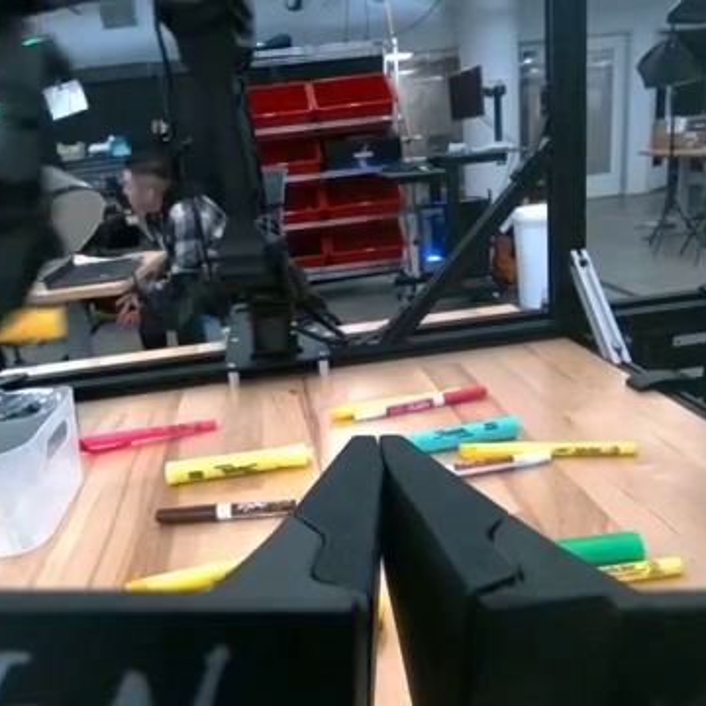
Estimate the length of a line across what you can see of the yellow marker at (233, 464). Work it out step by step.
True size ≈ 12.2 cm
Opposite edges: (165, 474), (311, 454)
Size in pixels = √((311 − 165)² + (474 − 454)²) = 147 px
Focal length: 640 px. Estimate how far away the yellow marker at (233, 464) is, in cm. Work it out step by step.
Depth = focal length × true size ÷ size in pixels = 640 × 12.2 ÷ 147 = 53.1 cm
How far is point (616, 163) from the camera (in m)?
5.098
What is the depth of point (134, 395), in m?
0.754
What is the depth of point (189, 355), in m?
0.814
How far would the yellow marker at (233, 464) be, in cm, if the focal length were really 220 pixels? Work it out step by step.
Depth = focal length × true size ÷ size in pixels = 220 × 12.2 ÷ 147 = 18.3 cm
